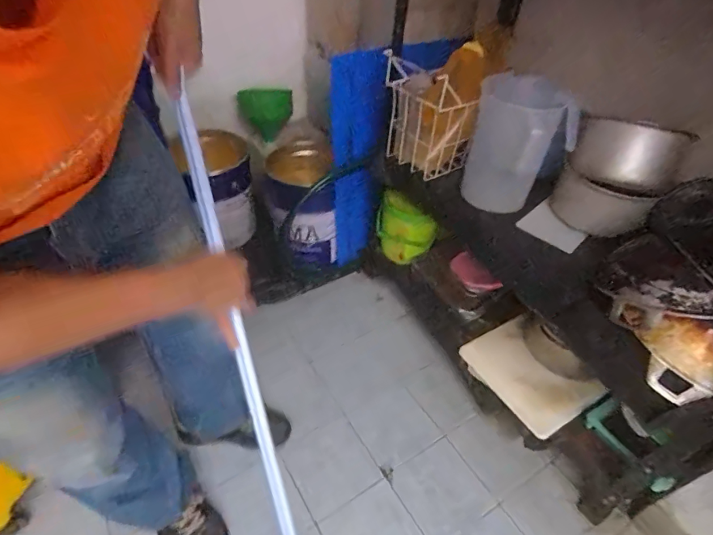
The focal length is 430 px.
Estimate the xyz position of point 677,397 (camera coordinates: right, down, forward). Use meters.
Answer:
(0.531, 0.215, 0.717)

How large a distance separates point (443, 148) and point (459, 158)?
0.183 ft

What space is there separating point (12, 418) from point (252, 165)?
1.25 metres

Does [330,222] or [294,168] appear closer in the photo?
[330,222]

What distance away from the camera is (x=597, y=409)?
3.388 feet

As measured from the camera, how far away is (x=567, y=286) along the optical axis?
0.94 metres

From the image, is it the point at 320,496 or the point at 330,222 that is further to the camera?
the point at 330,222

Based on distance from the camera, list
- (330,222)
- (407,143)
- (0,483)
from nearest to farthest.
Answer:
1. (0,483)
2. (407,143)
3. (330,222)

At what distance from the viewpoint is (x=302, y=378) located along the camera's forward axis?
125.5 centimetres

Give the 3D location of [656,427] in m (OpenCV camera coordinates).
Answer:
(0.627, 0.335, 0.907)

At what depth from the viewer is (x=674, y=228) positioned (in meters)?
0.82

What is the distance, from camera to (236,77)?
158.2 centimetres

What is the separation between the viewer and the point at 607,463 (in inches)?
39.53

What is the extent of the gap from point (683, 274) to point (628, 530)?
64.8cm

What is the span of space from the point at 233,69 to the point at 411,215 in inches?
34.03

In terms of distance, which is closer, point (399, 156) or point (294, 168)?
point (399, 156)

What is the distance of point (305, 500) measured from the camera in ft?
3.37

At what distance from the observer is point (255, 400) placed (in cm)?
70.4

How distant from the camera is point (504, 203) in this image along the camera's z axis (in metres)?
0.96

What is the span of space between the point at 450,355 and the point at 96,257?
104.6 centimetres

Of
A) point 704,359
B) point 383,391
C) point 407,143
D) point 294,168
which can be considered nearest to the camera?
point 704,359

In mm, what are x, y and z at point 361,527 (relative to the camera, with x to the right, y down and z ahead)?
(11, 597, 997)

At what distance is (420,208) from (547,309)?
475 mm
